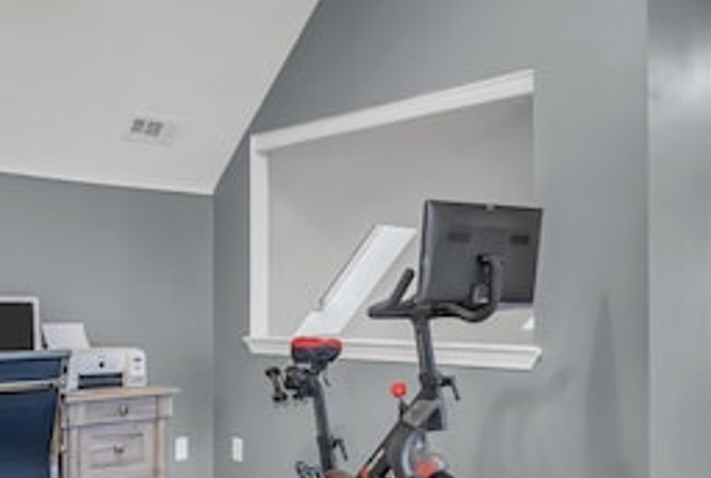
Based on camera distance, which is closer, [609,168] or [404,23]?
[609,168]

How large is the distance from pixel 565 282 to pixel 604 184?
1.26ft

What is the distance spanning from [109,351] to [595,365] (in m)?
2.11

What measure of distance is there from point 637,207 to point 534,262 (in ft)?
1.40

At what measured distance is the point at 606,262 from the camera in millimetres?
3184

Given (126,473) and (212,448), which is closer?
(126,473)

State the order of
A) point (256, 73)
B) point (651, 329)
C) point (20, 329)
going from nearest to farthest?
point (651, 329)
point (20, 329)
point (256, 73)

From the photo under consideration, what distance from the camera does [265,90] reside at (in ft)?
15.1

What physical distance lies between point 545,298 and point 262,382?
1791mm

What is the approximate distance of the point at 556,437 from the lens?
10.7ft

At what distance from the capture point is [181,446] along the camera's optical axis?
456 centimetres

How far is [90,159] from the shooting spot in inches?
165

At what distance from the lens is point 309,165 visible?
501 cm

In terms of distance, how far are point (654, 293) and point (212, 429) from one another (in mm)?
2664

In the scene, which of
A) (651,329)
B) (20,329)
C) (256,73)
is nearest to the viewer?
(651,329)

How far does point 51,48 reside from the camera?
12.0ft

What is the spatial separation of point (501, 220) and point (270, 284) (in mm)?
2029

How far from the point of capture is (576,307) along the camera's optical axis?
3248mm

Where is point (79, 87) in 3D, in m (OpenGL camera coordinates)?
(-1.32, 0.71, -3.87)

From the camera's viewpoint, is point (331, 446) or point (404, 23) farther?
point (404, 23)

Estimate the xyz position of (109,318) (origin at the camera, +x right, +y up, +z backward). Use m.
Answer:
(-1.33, -0.43, -4.29)

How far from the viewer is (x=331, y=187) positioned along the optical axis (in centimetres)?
511

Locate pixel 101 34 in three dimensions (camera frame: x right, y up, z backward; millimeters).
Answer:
(-1167, 915, -3755)
